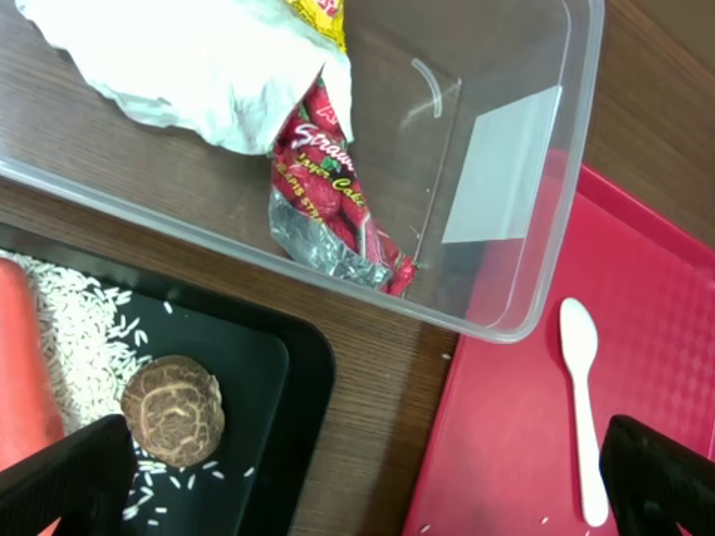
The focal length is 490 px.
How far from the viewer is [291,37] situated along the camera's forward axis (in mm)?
211

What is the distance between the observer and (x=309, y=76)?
0.208m

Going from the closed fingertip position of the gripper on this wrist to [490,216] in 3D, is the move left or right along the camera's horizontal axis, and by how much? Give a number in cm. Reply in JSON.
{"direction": "right", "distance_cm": 6.5}

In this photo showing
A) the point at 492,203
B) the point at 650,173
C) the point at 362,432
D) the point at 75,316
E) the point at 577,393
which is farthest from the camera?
the point at 650,173

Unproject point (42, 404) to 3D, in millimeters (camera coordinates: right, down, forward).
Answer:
(-123, 53, 190)

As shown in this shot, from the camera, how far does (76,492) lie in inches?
3.10

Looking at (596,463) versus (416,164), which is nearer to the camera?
(416,164)

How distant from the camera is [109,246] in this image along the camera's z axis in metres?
0.224

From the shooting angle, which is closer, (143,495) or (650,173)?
(143,495)

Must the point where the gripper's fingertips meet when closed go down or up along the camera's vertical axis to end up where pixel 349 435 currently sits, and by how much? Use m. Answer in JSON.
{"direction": "down", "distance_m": 0.058}

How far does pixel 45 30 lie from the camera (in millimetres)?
209

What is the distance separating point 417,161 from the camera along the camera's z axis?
0.294 m

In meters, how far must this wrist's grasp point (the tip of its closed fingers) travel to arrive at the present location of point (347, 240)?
0.134

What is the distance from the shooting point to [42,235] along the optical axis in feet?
0.665

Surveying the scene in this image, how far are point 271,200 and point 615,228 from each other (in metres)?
0.273

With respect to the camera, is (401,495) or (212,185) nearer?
(212,185)

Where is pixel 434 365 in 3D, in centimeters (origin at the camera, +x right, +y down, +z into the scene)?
(4.7, 5.9, 29.1)

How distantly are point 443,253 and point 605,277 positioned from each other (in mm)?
158

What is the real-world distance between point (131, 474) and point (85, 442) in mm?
21

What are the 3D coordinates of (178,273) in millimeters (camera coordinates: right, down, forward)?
(-86, 3, 236)

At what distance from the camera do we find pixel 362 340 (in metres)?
0.273

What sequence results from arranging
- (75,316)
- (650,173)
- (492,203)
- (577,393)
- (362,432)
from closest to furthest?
(75,316) < (492,203) < (362,432) < (577,393) < (650,173)

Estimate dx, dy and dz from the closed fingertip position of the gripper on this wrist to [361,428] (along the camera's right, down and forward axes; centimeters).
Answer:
(0.0, 5.5, 17.4)

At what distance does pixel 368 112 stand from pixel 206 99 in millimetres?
104

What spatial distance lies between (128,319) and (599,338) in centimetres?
30.9

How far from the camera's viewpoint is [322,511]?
0.258 metres

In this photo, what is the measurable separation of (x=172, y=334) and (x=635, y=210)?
1.082 ft
